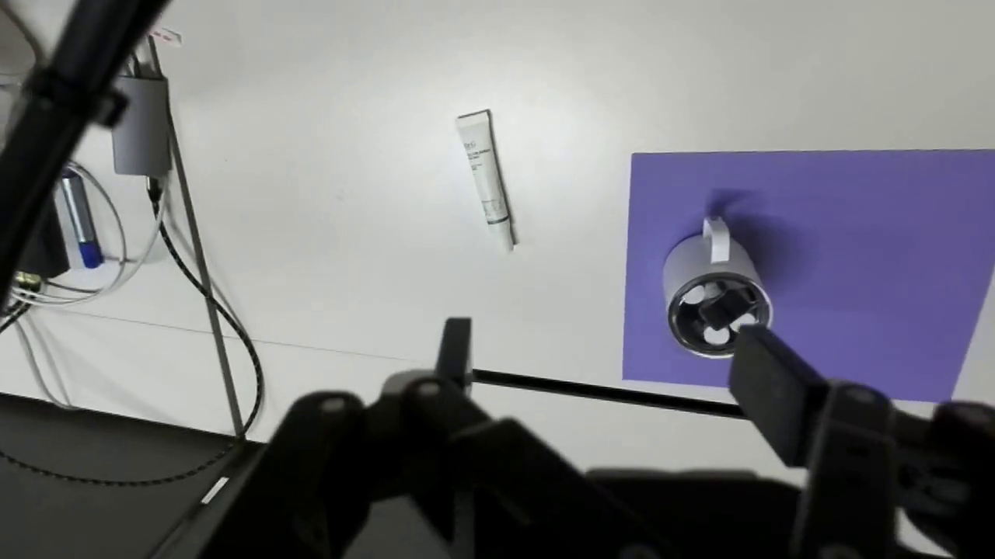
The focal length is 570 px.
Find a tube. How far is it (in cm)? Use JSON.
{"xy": [483, 167], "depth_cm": 56.8}
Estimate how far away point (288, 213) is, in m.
0.652
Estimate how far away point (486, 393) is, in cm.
70.7
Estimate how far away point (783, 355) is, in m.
0.140
